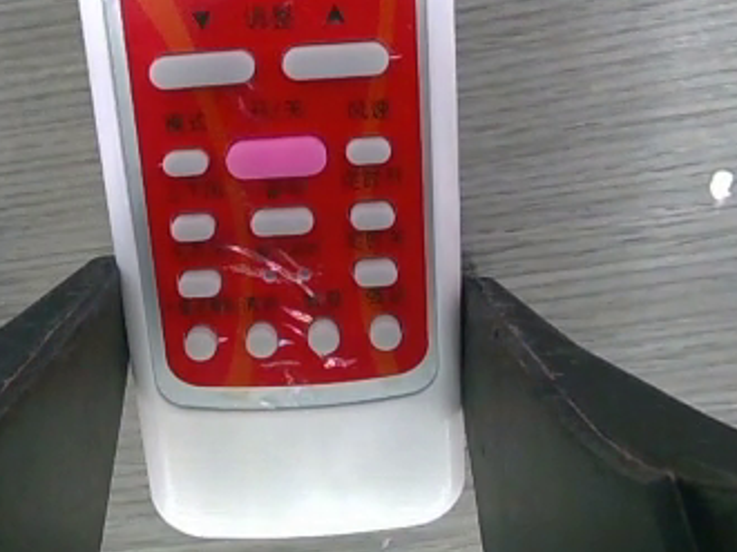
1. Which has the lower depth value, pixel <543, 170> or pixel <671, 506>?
That would be pixel <671, 506>.
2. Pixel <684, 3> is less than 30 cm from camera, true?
Yes
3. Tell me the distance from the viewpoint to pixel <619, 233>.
The camera is 15.1 cm from pixel <619, 233>.
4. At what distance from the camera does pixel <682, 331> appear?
That's 15.8 cm.
